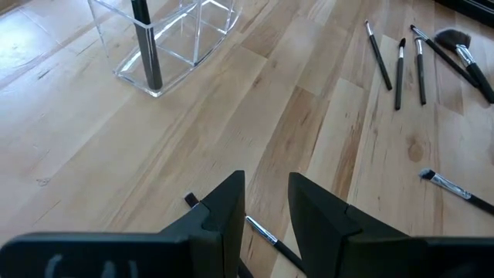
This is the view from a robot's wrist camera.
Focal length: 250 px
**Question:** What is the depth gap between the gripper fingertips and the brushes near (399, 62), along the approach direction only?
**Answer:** Roughly 27.8 centimetres.

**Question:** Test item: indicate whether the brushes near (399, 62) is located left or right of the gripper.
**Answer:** Right.

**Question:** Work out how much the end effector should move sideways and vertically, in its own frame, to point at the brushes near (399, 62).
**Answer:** Right: 20.5 centimetres and up: 4.0 centimetres.

